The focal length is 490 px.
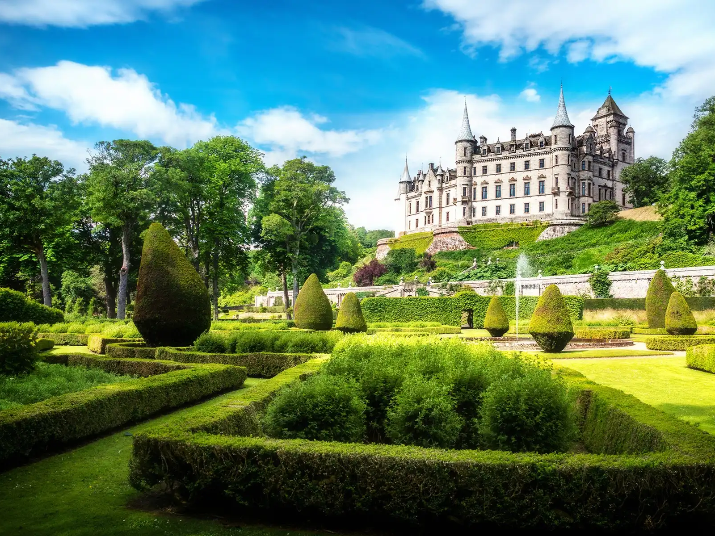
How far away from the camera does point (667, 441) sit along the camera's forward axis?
480cm

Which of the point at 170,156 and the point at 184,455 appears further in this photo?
the point at 170,156

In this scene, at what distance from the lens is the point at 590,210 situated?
57345mm

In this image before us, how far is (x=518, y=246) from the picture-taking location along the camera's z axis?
194 ft

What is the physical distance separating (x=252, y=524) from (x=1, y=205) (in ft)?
109

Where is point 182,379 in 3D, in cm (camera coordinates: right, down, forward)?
(-340, 218, 982)

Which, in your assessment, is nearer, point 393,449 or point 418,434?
point 393,449

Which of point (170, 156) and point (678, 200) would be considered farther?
point (678, 200)

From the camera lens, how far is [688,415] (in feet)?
26.4

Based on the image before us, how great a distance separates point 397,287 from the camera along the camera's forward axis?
4600 centimetres

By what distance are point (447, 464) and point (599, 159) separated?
73.5 m

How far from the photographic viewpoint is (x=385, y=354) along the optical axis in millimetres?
8587

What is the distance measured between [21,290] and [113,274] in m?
8.31

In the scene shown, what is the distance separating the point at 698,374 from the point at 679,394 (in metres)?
3.25

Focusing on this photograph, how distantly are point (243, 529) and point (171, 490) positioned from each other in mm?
1046

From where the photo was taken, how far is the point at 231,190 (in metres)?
35.2

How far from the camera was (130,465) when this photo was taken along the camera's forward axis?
5.36 metres

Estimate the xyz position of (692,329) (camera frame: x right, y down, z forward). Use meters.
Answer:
(13.30, 2.46, 18.94)

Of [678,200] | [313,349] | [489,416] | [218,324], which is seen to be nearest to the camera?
[489,416]

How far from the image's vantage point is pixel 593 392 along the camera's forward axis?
24.2 ft

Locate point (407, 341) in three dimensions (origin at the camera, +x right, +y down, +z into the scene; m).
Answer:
(1.14, 1.66, 11.18)

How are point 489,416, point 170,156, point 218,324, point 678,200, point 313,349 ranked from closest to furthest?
point 489,416, point 313,349, point 218,324, point 170,156, point 678,200

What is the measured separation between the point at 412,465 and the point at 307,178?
130 ft
